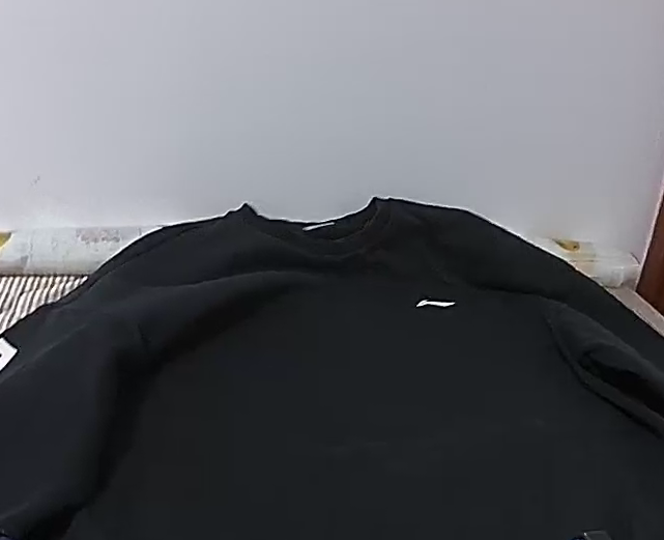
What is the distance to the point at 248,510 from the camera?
380mm

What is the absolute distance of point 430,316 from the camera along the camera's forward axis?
64.5 cm

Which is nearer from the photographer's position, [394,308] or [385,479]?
[385,479]

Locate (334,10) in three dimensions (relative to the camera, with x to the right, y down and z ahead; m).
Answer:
(0.005, -0.275, 0.642)

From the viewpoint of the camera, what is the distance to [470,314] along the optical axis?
661mm

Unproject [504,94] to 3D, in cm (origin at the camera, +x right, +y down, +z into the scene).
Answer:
(20.3, -20.8, 72.0)

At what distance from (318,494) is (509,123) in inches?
20.34

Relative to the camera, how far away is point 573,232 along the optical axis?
82.9 centimetres

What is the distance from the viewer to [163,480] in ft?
1.29

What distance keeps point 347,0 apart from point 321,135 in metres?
0.15

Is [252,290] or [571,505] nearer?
[571,505]

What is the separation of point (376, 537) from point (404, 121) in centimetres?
48.1

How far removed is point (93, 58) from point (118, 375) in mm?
348

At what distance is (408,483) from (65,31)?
1.778ft

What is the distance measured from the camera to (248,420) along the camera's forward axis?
0.46m

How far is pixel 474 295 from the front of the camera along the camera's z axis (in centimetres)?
69.8

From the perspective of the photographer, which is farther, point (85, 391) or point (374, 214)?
point (374, 214)

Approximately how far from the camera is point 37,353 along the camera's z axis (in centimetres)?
48.6

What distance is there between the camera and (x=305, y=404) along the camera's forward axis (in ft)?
1.60

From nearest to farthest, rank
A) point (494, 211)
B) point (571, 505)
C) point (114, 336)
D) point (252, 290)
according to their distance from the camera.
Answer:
point (571, 505) < point (114, 336) < point (252, 290) < point (494, 211)

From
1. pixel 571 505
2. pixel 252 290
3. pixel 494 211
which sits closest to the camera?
pixel 571 505

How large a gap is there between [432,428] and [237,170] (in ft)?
1.22

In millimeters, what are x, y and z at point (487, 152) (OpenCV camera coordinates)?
(186, -143, 752)
